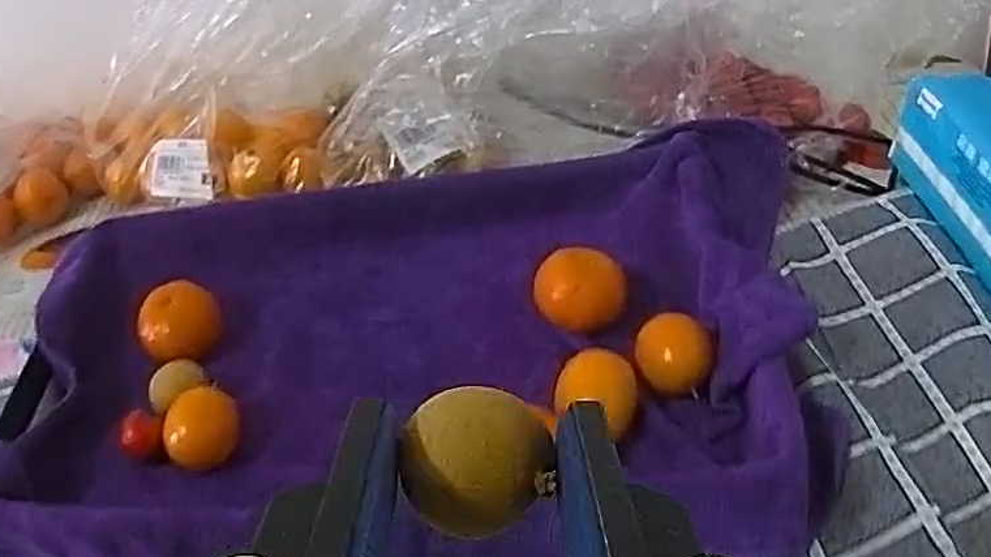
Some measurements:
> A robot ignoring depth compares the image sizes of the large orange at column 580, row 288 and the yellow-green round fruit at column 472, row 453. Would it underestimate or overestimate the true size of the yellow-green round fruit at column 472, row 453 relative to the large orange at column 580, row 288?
overestimate
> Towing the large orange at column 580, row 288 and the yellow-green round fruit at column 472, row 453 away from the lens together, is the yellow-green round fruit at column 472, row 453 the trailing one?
yes
